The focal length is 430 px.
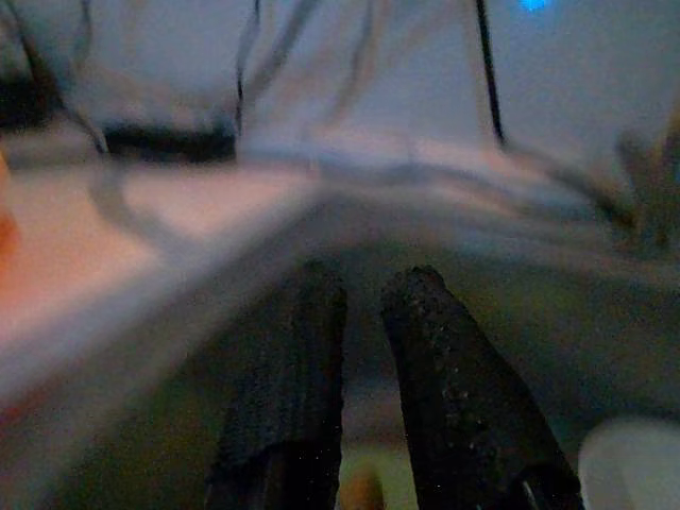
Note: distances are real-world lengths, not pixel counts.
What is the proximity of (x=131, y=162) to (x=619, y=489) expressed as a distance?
50.0 cm

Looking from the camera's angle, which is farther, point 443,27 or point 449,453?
point 443,27

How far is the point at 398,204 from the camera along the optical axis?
1.216 feet

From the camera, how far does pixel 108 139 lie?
46.2cm

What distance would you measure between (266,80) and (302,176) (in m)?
0.105

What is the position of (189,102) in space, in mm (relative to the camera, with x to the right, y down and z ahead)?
(-165, -167, 471)

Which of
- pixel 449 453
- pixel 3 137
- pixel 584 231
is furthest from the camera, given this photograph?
pixel 3 137

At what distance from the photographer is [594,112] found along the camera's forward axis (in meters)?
0.338

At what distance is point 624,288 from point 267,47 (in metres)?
0.371

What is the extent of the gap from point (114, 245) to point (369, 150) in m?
0.249

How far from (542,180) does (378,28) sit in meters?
0.195

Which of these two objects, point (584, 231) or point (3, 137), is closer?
point (584, 231)

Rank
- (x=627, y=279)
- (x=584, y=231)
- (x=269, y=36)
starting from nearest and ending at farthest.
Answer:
(x=627, y=279) < (x=584, y=231) < (x=269, y=36)

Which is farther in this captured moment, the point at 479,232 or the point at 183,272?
the point at 479,232

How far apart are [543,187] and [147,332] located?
0.329 m

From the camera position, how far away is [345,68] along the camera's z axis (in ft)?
1.308

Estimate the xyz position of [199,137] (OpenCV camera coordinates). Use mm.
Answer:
(-145, -120, 442)

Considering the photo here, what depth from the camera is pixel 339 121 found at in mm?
427

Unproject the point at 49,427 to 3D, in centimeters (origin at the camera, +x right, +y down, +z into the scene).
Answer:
(-10.1, 6.1, 14.8)

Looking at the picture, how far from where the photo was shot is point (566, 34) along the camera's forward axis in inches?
12.75

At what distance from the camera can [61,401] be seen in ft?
0.522

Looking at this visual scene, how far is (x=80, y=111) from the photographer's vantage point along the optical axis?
1.710ft

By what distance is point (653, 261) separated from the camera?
0.305m
